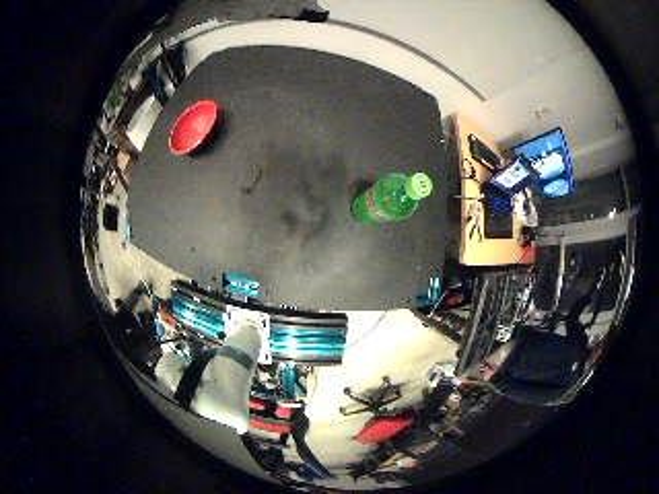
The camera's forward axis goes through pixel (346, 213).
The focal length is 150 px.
For the point at (x=262, y=128) and the point at (x=433, y=256), whose distance to the camera is larger? The point at (x=433, y=256).
Using depth, how far is the point at (x=433, y=256) from the point at (x=262, y=128)? 0.638 m.
How much further from the camera does the point at (x=365, y=303) appear to be than the point at (x=241, y=283)? 0.067 m.
How much extra depth does the point at (x=239, y=134) have over the point at (x=390, y=219)? 0.107 m.
Say the depth of the point at (x=320, y=274). 0.349 m.
